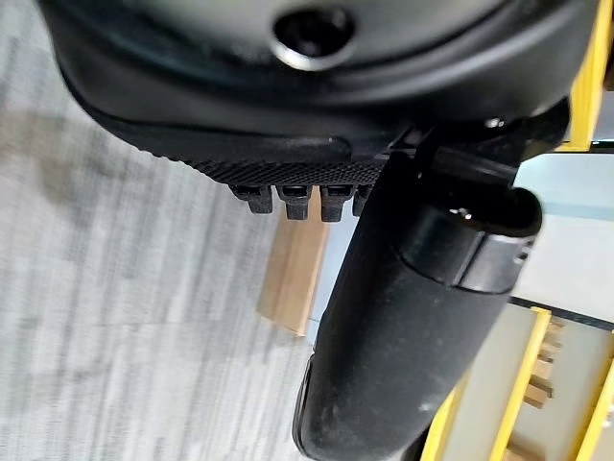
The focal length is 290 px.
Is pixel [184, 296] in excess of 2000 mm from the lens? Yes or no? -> No.
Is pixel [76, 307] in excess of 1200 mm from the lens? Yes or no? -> No.
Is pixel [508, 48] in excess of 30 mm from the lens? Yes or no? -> Yes.
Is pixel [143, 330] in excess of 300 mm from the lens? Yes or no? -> Yes.
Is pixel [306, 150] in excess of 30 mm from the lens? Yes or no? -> Yes.
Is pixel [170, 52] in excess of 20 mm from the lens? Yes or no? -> Yes.
